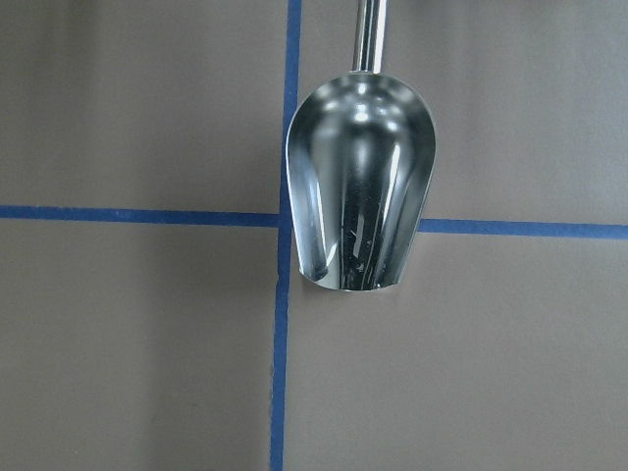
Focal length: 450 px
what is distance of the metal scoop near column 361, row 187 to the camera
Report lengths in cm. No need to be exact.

Around 31 centimetres.

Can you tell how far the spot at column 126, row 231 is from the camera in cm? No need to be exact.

Around 34 centimetres.

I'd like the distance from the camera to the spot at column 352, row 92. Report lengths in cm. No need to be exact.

Around 29 centimetres.

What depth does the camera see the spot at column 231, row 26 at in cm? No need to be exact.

Around 34 centimetres.

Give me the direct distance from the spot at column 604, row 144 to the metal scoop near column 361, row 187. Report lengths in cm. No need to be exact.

Around 18 centimetres.

